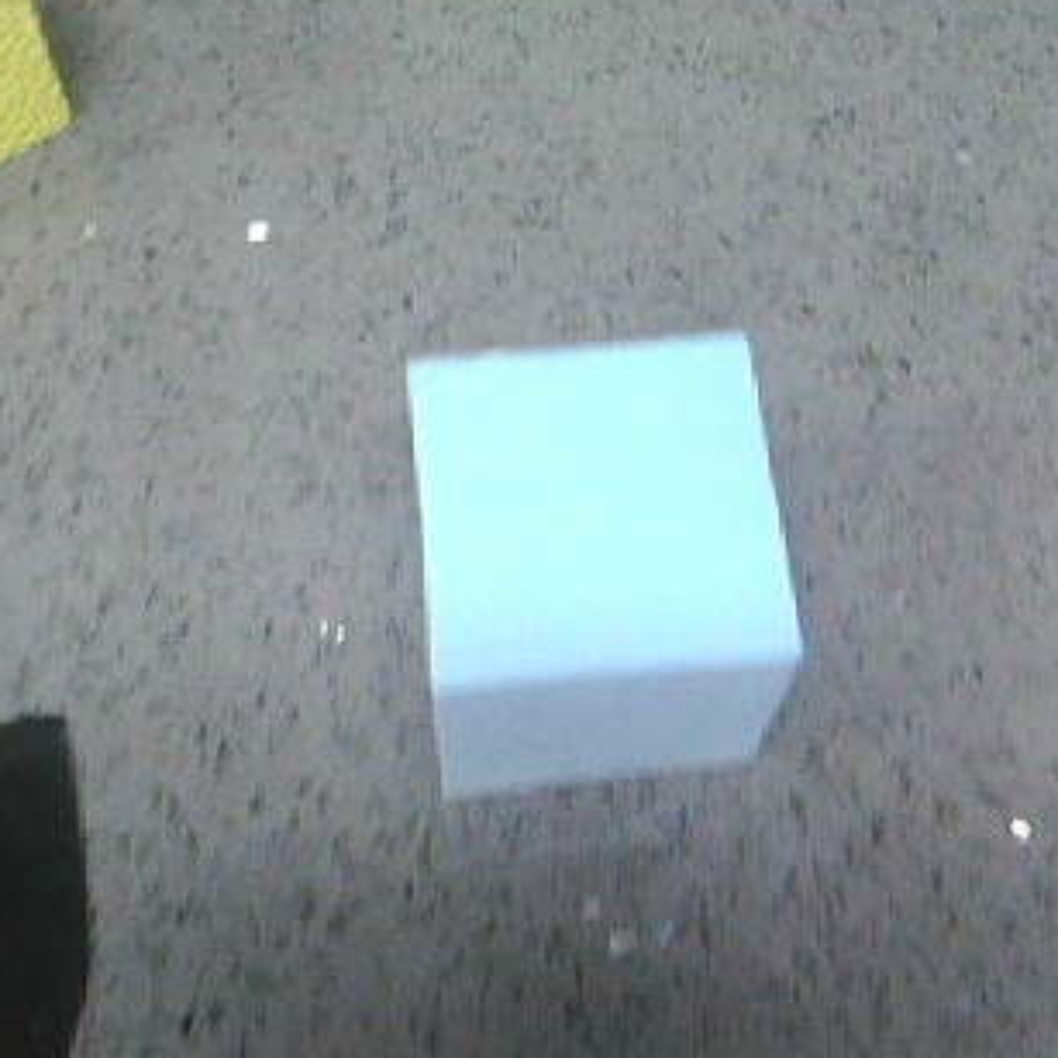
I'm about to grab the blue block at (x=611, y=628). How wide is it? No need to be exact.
6 centimetres

